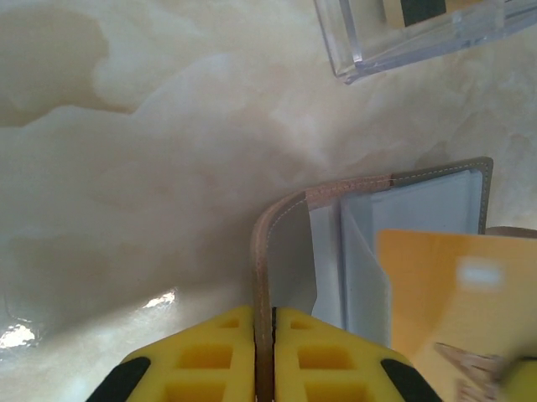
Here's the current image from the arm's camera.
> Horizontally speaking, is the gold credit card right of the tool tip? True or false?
true
